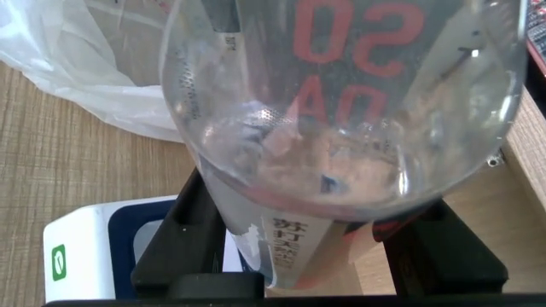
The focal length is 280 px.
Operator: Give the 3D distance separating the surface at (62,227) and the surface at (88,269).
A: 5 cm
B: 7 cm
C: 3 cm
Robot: C: 3 cm
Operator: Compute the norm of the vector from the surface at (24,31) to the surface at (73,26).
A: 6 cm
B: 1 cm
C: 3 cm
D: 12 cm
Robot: A: 6 cm
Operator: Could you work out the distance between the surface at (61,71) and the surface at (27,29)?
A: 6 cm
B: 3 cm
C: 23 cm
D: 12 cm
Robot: B: 3 cm
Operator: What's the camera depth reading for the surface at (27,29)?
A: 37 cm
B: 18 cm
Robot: B: 18 cm
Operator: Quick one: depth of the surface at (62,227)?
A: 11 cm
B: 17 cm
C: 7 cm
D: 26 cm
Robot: B: 17 cm
